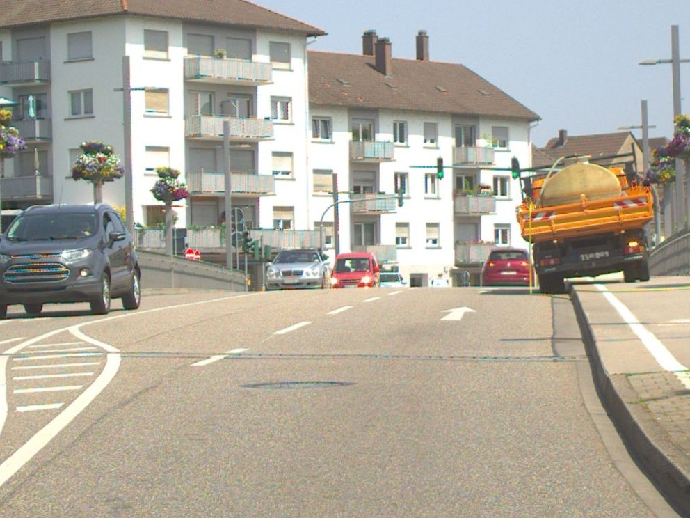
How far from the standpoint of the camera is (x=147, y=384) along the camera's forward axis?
690 inches

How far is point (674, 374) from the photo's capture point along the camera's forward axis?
1623cm

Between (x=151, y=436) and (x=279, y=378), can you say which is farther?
(x=279, y=378)

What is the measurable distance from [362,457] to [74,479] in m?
1.82

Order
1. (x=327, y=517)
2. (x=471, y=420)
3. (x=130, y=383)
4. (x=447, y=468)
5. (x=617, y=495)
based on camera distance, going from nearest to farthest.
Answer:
(x=327, y=517) → (x=617, y=495) → (x=447, y=468) → (x=471, y=420) → (x=130, y=383)

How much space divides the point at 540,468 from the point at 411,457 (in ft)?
2.85

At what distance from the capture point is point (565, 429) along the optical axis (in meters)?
14.4

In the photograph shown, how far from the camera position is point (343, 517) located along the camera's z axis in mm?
10499

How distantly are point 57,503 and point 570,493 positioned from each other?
2.45 meters

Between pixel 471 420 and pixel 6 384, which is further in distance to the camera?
pixel 6 384

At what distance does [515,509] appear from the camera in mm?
10803

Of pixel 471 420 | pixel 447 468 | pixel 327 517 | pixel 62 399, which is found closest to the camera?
pixel 327 517

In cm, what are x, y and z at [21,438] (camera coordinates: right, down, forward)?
(-184, 101, 1356)

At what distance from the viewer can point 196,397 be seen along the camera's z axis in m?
16.3

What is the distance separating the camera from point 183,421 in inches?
577

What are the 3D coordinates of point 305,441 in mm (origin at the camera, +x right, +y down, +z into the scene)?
(-228, 1030, 13630)

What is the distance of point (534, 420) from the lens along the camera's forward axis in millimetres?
14793

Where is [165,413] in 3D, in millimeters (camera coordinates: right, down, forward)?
(-1136, 974, 15153)

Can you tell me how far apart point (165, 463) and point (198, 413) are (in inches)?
107

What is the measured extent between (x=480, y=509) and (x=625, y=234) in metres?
33.9

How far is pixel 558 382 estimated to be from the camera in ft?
58.2

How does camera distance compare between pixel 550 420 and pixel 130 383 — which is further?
pixel 130 383

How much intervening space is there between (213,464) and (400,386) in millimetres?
4961
